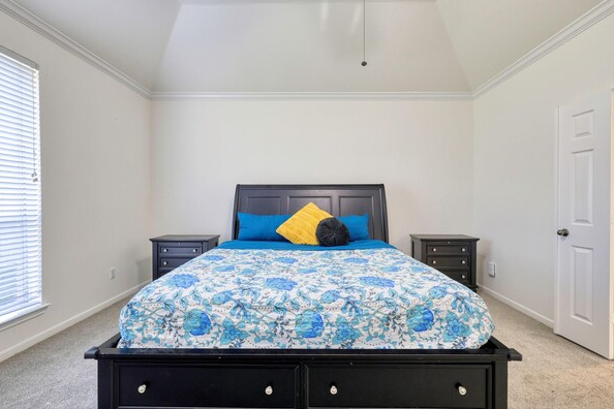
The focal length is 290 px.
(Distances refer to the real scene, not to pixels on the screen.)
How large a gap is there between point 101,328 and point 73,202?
1.28 metres

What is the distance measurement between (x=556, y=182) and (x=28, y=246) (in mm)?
4747

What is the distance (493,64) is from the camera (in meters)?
3.51

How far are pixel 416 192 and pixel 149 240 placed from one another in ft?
12.3

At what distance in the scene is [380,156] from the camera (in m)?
4.20

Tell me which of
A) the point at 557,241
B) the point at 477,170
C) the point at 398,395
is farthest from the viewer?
the point at 477,170

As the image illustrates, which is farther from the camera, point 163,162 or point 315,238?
point 163,162

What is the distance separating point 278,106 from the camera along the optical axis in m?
4.21

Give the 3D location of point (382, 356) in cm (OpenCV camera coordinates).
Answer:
(39, 78, 148)

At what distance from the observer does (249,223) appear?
363cm

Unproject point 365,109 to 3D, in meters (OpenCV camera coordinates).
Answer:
(0.84, -1.36, 4.20)

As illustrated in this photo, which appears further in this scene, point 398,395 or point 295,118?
point 295,118

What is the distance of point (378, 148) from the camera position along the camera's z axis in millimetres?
4204

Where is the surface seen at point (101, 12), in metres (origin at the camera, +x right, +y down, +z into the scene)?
(-2.00, -1.87, 2.87)

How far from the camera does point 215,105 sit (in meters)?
4.21

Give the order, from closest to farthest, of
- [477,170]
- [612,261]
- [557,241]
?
1. [612,261]
2. [557,241]
3. [477,170]

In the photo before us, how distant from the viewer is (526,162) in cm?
324

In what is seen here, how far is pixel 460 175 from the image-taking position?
419 cm

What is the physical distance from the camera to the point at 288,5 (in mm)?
3360

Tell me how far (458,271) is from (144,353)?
11.3ft

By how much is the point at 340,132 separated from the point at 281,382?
3.38 metres

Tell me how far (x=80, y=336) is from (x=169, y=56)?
131 inches

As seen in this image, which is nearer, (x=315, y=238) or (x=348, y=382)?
(x=348, y=382)
